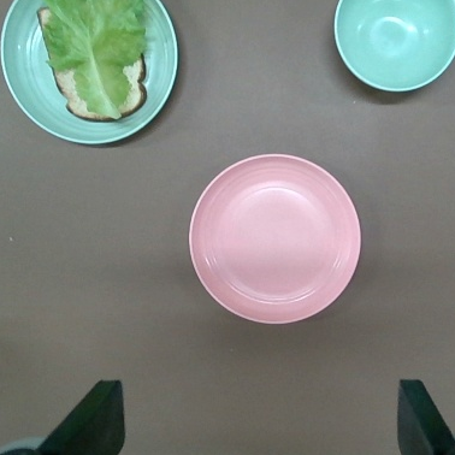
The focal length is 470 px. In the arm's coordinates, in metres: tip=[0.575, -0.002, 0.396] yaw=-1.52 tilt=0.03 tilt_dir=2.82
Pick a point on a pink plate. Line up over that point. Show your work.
Pink plate: at (276, 226)
Where the gripper would land: (287, 227)
Error right in the picture ≈ -0.013 m
Error up in the picture ≈ 0.001 m
Picture right, in the arm's axes = (cos(yaw), sin(yaw)) = (cos(-1.52), sin(-1.52)) = (0.051, -0.999)
Picture up, in the arm's axes = (-sin(yaw), cos(yaw)) = (0.999, 0.051)
Move = error right × picture right + error up × picture up = -0.013 × (0.051, -0.999) + 0.001 × (0.999, 0.051) = (0.000, 0.013) m
Goal = tip + move = (0.575, -0.002) + (0.000, 0.013) = (0.575, 0.011) m
Length of the move = √(0.000² + 0.013²) = 0.013 m
Lined up before moving (within 0.02 m)? 0.013 < 0.02, so yes
